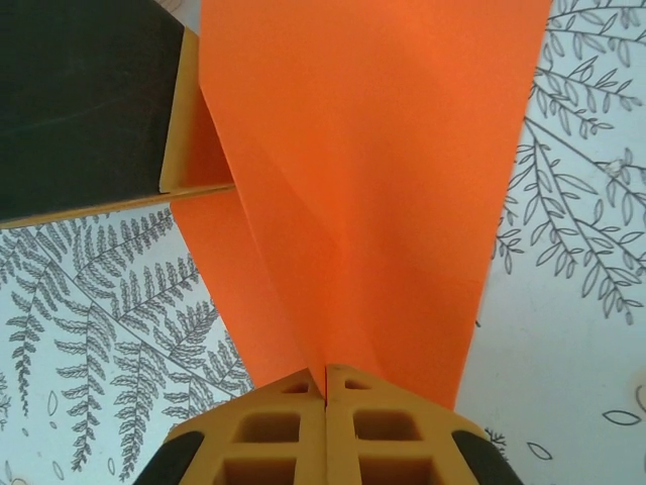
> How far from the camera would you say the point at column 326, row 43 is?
4.5 inches.
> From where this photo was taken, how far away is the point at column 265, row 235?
4.2 inches.
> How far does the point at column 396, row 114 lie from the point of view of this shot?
4.2 inches.
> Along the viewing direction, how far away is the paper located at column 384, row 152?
4.2 inches.
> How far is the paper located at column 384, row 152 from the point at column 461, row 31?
1.5 inches.
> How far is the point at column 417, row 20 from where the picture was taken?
4.3 inches.
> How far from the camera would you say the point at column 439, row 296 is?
4.0 inches.
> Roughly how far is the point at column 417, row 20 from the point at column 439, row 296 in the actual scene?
2.9 inches.
